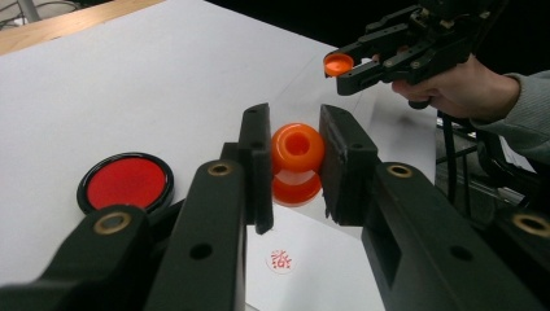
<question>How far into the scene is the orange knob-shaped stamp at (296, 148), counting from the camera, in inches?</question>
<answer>Somewhere near 4 inches.</answer>
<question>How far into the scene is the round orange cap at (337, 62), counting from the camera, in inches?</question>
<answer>Somewhere near 10 inches.</answer>
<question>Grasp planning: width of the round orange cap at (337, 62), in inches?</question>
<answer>Just about 1 inch.</answer>
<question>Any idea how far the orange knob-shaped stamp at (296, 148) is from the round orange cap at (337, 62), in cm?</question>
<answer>Roughly 19 centimetres in a straight line.</answer>
